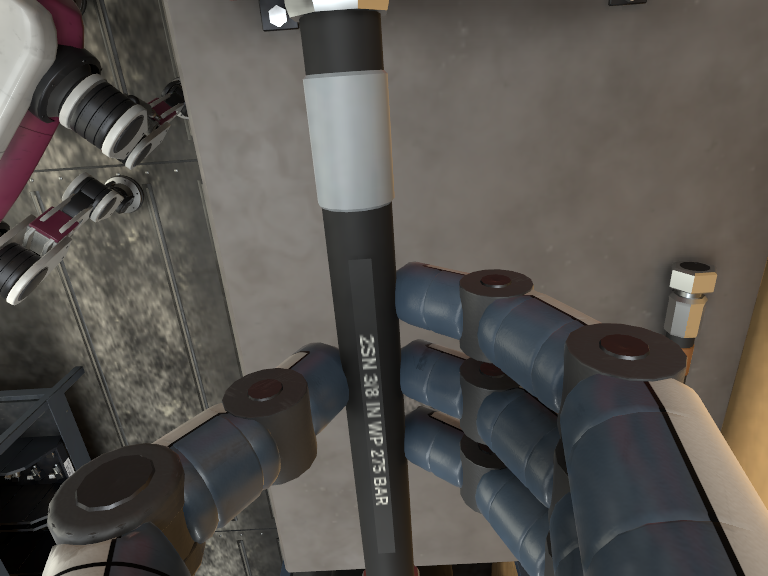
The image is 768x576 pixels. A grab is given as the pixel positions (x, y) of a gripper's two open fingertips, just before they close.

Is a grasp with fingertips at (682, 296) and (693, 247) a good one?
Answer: Yes

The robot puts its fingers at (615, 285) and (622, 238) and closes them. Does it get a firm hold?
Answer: No

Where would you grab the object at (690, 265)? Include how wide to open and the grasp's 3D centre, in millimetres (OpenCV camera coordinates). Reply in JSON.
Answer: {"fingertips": [[680, 295], [689, 248]], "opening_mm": 39, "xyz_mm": [237, -12, 375]}

